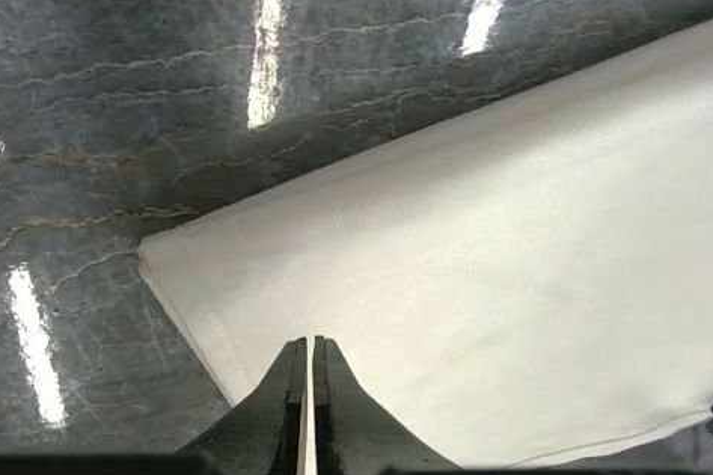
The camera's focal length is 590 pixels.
The distance between the lens and the napkin near (x=504, y=291) is 21 cm.
From the hand's current position, the napkin near (x=504, y=291) is to the right.
